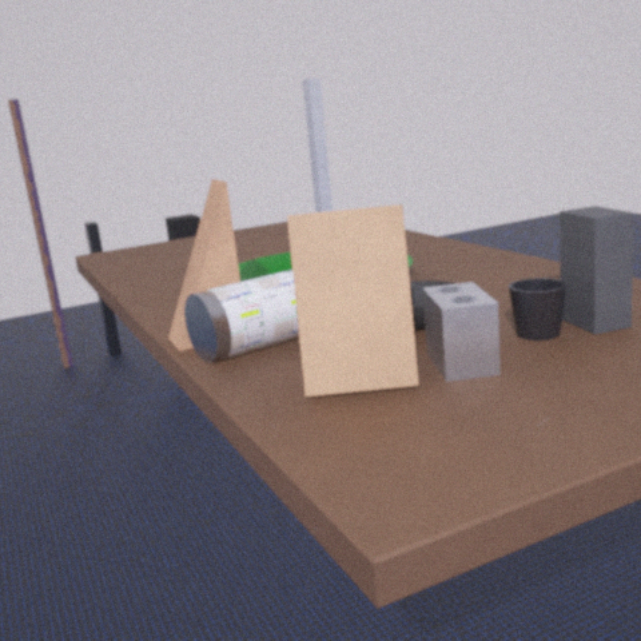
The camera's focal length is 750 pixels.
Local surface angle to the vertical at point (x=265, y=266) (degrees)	67 degrees
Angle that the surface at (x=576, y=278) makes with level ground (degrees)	90 degrees
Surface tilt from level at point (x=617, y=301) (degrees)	90 degrees
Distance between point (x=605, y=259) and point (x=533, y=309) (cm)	7.6 centimeters
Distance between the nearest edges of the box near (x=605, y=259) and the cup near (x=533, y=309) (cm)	1.4 centimeters
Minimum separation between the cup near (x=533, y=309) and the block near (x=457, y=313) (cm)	4.0 centimeters
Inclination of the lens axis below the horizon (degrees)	16 degrees
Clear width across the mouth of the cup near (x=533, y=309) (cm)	4.5 centimeters
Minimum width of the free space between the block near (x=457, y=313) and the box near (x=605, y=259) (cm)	10.5 centimeters
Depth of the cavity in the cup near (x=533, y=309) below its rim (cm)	4.3 centimeters
